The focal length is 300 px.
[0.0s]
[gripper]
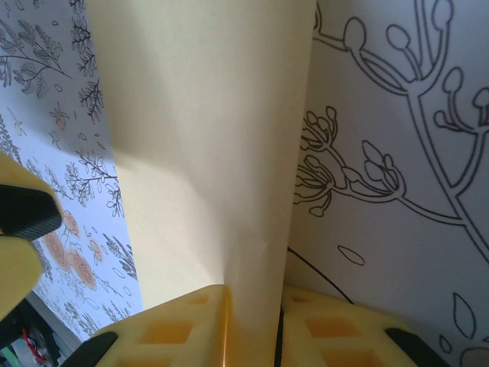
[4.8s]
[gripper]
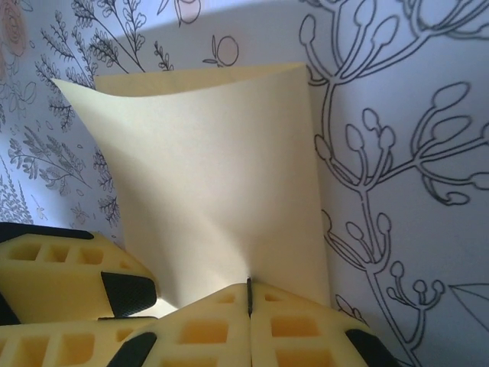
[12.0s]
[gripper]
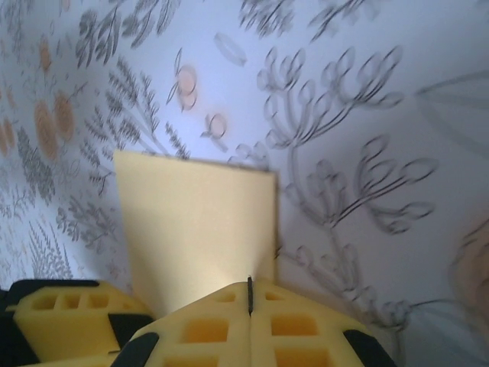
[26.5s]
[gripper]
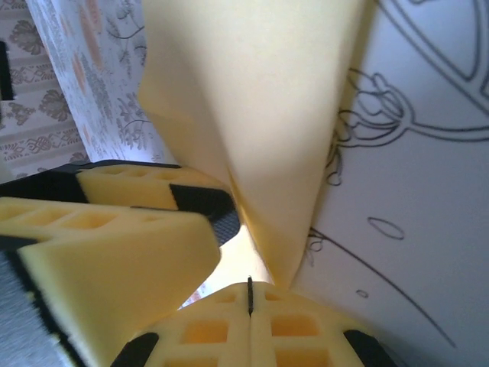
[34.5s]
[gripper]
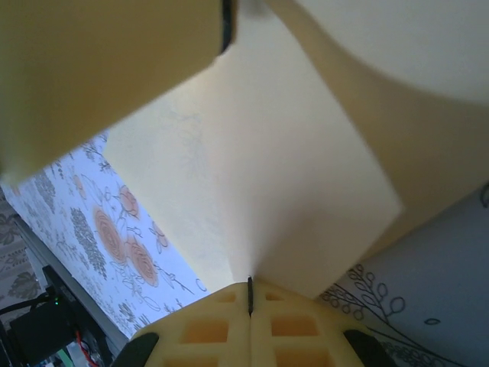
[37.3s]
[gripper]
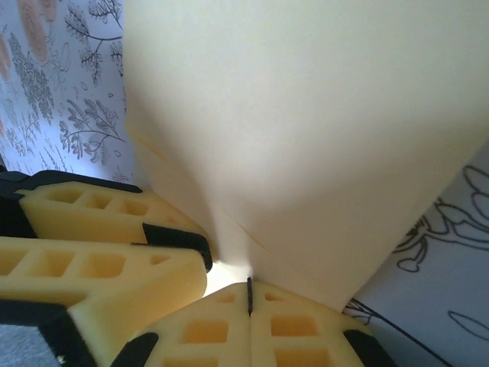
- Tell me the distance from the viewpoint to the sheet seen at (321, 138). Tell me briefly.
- The depth is 59 millimeters.
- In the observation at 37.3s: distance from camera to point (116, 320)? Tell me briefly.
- I'd estimate 69 millimeters.
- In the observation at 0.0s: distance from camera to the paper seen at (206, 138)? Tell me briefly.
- Around 85 millimeters.
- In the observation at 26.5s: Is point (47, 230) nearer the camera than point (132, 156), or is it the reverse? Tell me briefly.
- Point (47, 230) is nearer.
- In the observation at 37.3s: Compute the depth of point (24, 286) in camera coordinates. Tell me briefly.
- Estimated at 65 millimeters.
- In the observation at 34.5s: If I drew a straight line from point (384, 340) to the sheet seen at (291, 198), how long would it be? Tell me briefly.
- About 40 millimeters, straight-line.
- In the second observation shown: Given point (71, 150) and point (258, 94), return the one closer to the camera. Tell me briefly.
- That's point (258, 94).
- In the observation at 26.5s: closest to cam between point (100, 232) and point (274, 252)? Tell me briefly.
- That would be point (100, 232).
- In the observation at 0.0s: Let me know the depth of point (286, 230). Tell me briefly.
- 79 millimeters, roughly.
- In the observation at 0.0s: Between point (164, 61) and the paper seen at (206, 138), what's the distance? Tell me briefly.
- I'd say 26 millimeters.
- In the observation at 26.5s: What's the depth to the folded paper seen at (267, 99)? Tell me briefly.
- It's about 67 millimeters away.
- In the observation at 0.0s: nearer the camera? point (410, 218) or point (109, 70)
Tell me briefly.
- Point (410, 218) is the nearer one.
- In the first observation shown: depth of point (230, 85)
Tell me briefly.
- About 74 millimeters.
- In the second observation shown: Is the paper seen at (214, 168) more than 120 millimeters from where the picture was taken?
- no
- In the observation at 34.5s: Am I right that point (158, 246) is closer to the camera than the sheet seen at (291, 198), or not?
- no
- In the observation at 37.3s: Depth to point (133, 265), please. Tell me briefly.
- Looks like 79 millimeters.
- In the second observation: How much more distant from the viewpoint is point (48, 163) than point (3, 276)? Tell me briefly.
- 61 millimeters.
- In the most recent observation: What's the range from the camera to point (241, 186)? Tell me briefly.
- 81 millimeters from the camera.
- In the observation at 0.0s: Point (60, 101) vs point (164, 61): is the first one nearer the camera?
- no
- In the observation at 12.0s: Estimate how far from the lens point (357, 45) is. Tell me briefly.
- That's 63 millimeters.
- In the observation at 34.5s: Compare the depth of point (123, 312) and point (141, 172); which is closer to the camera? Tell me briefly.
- Point (141, 172), I think.
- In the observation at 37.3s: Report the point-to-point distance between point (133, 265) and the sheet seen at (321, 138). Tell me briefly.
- It comes to 58 millimeters.
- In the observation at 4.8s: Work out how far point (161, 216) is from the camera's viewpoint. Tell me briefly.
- Somewhere near 107 millimeters.
